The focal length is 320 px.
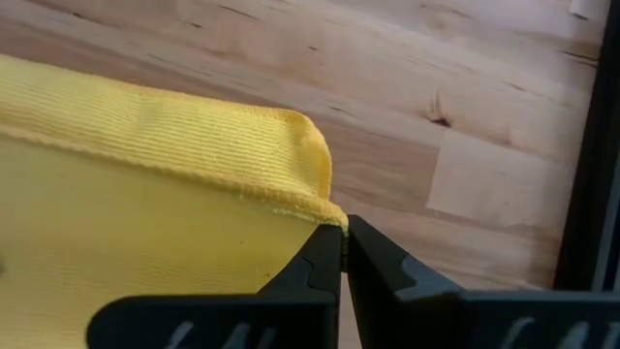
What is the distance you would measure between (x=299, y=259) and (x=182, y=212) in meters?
0.086

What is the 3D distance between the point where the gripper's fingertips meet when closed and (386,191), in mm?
61

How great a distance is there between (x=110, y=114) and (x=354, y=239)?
0.386ft

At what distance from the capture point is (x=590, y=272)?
0.165 metres

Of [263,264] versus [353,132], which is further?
[353,132]

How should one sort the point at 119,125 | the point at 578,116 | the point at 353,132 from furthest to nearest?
1. the point at 578,116
2. the point at 353,132
3. the point at 119,125

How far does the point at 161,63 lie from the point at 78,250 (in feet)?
0.301

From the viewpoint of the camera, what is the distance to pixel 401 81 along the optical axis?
0.167m

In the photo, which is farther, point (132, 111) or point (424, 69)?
point (424, 69)

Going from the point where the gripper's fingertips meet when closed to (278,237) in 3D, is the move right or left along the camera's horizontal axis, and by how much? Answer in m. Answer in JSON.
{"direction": "left", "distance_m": 0.027}

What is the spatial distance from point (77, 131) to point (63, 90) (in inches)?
0.74

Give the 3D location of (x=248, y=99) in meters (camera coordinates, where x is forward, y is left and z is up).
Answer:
(0.153, 0.033, 0.037)

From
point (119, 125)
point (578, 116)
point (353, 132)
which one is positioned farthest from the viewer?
point (578, 116)

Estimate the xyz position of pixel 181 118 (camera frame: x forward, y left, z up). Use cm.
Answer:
(13.7, 5.9, 2.5)

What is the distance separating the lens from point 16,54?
13.6 cm

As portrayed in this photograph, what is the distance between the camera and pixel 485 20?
0.578ft

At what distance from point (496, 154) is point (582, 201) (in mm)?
58

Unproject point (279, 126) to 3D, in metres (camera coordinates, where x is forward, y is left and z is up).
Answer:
(0.142, 0.017, 0.022)

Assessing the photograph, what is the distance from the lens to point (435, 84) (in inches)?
6.69

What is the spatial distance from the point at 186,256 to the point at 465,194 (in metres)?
0.146

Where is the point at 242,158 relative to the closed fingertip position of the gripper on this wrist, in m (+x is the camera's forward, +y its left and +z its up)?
(0.027, 0.043, 0.026)

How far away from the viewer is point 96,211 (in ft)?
0.446

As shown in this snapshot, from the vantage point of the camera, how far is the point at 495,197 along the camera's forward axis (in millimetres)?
174

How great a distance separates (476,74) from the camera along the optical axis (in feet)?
0.571

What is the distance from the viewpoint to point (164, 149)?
0.133 meters

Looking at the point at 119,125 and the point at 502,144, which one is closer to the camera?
the point at 119,125

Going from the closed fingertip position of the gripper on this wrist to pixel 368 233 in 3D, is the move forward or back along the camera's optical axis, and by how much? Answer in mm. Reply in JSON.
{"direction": "back", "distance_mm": 20}
